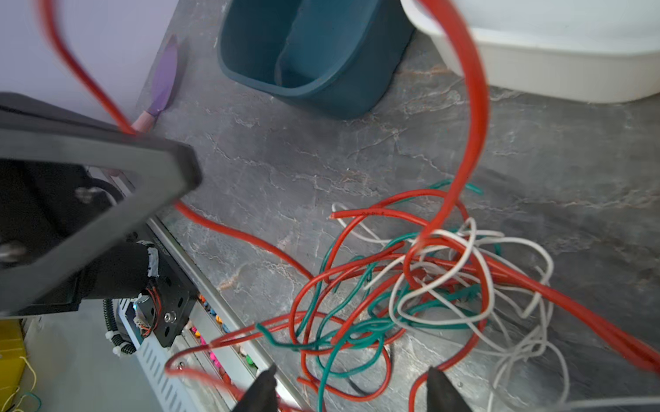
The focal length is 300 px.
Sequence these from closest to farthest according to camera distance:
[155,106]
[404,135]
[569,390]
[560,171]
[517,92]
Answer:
1. [569,390]
2. [560,171]
3. [517,92]
4. [404,135]
5. [155,106]

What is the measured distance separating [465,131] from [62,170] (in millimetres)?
217

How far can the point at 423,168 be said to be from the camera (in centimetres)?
21.1

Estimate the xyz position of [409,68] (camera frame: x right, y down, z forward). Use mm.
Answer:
(64, -102, 235)

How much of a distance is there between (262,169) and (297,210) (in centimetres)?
6.9

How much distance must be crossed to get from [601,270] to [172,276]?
38.2 cm

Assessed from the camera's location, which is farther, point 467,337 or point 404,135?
point 404,135

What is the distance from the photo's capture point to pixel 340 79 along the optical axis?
197 millimetres

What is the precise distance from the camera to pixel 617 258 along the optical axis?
5.52 inches

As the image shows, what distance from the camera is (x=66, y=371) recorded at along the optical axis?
1.521 ft

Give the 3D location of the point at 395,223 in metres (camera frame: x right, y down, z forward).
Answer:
(0.049, 0.012, 0.214)

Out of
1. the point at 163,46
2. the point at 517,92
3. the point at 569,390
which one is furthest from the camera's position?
the point at 163,46

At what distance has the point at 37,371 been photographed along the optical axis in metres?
0.520

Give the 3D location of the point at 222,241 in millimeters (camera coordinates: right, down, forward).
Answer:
(-114, 36, 324)

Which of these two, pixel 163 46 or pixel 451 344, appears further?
pixel 163 46

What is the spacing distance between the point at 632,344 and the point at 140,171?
0.227 meters

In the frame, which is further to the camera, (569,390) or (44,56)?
(44,56)

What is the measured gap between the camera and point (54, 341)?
507 millimetres

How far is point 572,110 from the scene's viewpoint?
6.51 inches

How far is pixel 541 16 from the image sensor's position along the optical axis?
0.604 ft

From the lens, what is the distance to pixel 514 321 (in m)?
0.160

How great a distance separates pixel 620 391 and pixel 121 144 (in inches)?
9.36

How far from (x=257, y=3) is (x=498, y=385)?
1.136 ft
